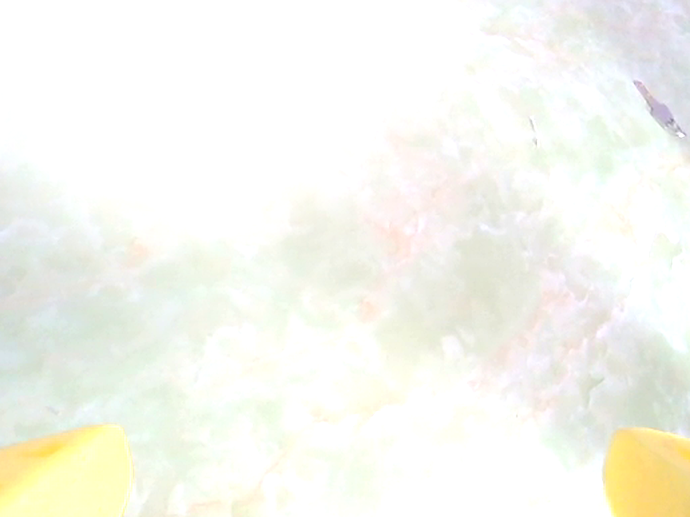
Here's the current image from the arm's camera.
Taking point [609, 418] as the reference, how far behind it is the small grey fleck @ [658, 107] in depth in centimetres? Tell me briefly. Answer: The small grey fleck @ [658, 107] sits 15.0 cm further back.
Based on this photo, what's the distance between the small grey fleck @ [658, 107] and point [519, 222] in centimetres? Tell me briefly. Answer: It's about 24.2 cm.
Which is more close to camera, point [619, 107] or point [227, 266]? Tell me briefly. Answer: I'd say point [227, 266].
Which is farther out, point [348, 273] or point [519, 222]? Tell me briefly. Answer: My answer is point [519, 222].
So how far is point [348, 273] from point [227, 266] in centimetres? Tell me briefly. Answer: Looks like 6.7 cm.
